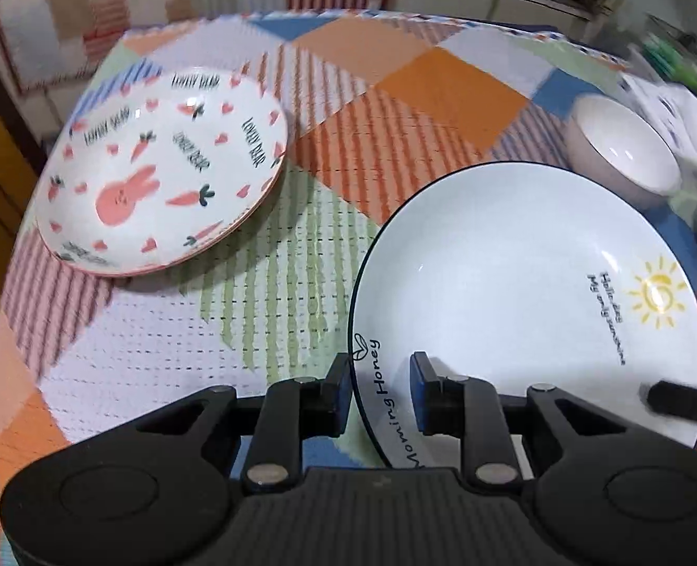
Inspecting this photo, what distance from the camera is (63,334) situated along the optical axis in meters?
0.205

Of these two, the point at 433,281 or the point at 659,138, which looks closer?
the point at 433,281

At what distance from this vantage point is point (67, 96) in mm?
1035

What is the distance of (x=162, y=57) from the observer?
1.122 feet

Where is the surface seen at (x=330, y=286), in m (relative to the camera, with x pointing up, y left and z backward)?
(-0.002, 0.011, -0.235)

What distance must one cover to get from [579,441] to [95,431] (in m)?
0.235

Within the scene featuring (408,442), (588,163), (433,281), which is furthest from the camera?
(588,163)

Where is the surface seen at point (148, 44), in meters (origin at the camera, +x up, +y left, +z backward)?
(0.281, 0.248, -0.358)

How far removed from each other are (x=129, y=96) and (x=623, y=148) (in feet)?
1.468

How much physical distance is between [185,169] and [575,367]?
0.927 feet

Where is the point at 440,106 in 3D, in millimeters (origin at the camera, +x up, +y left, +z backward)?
(161, -81, -322)

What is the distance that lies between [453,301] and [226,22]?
1.410 feet

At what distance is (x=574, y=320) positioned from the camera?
0.186 metres

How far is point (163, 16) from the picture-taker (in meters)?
0.889

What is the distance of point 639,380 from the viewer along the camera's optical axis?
0.539 ft

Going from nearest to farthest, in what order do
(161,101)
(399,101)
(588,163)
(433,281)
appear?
(433,281), (588,163), (161,101), (399,101)

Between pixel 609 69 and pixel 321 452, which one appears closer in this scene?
pixel 321 452

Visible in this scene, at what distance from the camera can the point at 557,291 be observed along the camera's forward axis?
19.1cm

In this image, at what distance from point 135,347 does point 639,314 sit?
11.69 inches

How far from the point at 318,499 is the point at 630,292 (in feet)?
0.699

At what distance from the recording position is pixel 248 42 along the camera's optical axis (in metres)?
0.356

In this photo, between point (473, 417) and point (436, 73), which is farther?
point (436, 73)

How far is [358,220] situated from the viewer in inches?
10.14
